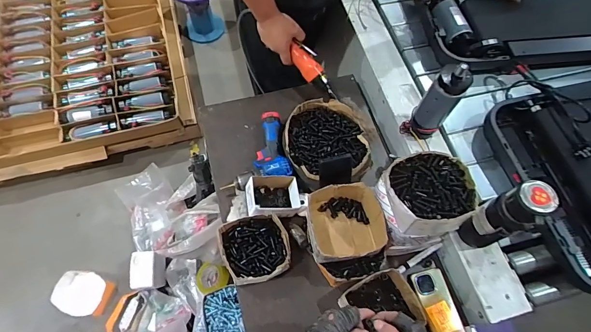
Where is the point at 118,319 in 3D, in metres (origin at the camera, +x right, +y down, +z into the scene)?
(-0.668, 0.581, 1.321)

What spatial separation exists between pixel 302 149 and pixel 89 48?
1.350 metres

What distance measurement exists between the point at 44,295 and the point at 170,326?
604 millimetres

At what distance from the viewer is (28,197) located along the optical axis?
1.523 m

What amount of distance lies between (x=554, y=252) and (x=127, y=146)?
1.595 m

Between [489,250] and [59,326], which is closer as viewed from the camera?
[489,250]

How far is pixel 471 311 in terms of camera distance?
32.05 inches

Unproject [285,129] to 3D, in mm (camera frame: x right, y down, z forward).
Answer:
(-26, -98, 931)

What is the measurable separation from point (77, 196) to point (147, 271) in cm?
56.0

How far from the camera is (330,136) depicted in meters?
0.931

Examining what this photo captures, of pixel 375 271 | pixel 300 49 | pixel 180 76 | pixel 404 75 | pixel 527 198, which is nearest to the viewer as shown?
pixel 527 198

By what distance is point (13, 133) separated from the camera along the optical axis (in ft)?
4.930

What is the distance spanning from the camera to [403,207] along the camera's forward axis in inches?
25.76

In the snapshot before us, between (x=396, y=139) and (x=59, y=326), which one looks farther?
(x=59, y=326)

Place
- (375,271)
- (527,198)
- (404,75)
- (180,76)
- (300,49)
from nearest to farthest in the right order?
1. (527,198)
2. (375,271)
3. (300,49)
4. (404,75)
5. (180,76)

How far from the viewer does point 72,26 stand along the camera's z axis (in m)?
1.709

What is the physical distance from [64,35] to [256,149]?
1363mm

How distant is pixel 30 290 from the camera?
142.3cm

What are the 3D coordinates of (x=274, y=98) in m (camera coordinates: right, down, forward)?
(-0.063, -0.201, 1.043)

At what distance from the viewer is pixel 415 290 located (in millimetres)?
818

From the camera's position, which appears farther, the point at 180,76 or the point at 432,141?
the point at 180,76

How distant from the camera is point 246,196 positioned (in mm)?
845

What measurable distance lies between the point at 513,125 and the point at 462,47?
0.266 m
